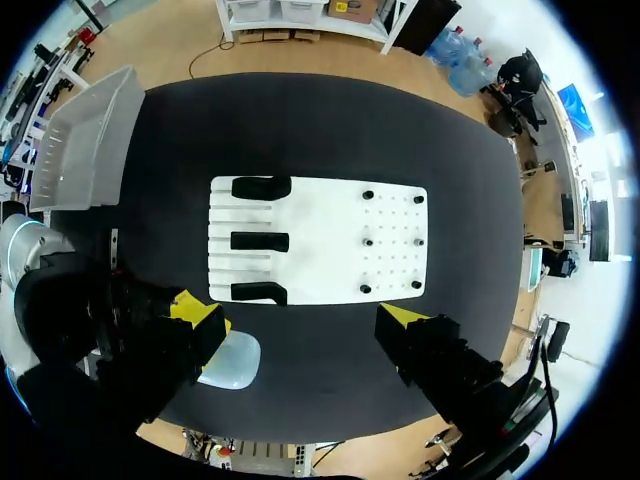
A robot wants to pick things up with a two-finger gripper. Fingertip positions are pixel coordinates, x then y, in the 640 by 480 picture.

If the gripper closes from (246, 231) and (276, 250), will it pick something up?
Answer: No

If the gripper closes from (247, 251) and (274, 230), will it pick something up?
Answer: No

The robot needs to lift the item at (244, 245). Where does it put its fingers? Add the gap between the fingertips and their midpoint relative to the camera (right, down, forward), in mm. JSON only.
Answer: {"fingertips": [[261, 223], [261, 258]], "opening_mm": 41, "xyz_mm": [-54, 9, 242]}

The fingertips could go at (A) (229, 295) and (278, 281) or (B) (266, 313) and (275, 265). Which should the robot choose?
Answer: B

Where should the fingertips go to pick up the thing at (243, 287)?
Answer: [[259, 272], [260, 305]]

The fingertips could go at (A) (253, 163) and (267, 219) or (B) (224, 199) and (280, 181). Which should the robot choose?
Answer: A

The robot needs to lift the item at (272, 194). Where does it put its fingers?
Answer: [[260, 210], [263, 171]]

